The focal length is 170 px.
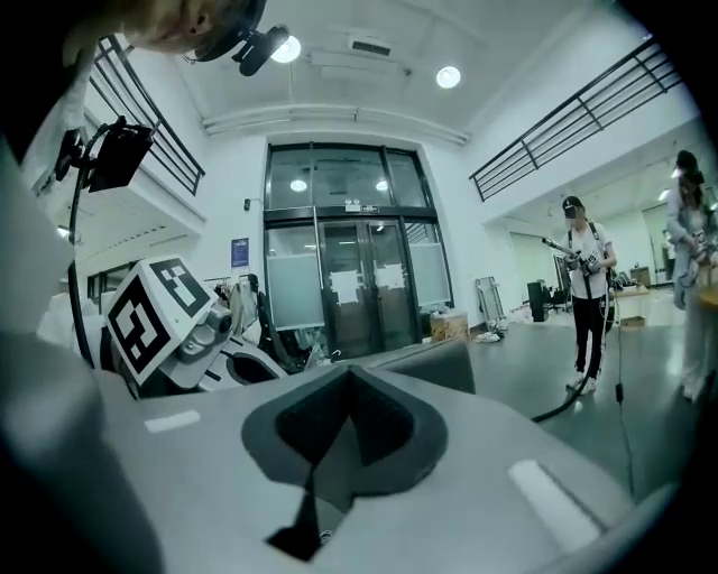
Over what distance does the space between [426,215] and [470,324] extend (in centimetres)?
236.6

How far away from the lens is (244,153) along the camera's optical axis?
2.397m

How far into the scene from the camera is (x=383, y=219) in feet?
10.162

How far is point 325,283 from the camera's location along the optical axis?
2777 millimetres

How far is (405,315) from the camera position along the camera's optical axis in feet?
9.787

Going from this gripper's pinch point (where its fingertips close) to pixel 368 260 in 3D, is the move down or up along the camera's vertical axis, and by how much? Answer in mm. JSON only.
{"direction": "up", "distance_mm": 451}

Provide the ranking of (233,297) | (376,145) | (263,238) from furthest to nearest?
(376,145) → (263,238) → (233,297)

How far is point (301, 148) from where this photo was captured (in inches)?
116.66

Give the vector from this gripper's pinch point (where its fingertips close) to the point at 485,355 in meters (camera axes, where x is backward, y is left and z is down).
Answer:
(-1.759, -1.739, 0.936)

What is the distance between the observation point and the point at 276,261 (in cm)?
268.4

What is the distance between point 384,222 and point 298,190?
1.744 m

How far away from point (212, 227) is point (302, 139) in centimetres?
250.8

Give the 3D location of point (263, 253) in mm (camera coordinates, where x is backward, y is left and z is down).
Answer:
(-2542, 1542, -479)

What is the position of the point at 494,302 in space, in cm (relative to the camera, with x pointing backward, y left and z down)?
(-293.2, -283.4, 39.5)

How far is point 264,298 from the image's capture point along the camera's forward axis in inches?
84.08

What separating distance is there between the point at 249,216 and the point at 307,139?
7.028ft

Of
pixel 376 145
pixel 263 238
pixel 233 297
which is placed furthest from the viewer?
pixel 376 145

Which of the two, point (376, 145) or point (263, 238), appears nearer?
point (263, 238)

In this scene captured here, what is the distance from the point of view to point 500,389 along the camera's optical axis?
1128mm

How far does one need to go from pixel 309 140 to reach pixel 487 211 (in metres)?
4.163

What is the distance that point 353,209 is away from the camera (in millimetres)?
2910

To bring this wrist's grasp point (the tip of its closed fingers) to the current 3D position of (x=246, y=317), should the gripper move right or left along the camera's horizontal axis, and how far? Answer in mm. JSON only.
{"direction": "left", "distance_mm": 1393}

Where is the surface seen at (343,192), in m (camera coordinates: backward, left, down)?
(-3.054, 0.261, -1.772)

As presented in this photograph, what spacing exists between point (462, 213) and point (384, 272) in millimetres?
2216

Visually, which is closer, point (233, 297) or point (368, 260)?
point (233, 297)

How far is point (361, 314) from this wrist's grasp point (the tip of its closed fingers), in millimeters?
2777

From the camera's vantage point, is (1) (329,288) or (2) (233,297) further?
(1) (329,288)
